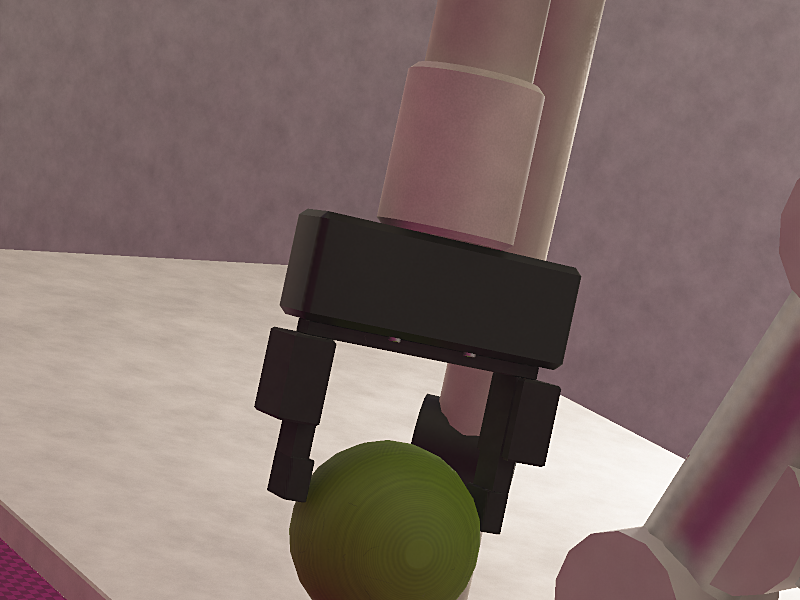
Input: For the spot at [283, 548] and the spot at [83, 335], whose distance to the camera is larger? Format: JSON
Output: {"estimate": "spot at [83, 335]"}
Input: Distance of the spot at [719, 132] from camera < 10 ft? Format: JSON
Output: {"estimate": false}
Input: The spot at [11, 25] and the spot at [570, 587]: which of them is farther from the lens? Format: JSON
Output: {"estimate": "spot at [11, 25]"}
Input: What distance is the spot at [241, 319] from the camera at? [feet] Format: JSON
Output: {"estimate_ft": 7.4}
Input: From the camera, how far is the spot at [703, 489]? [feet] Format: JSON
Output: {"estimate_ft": 3.7}
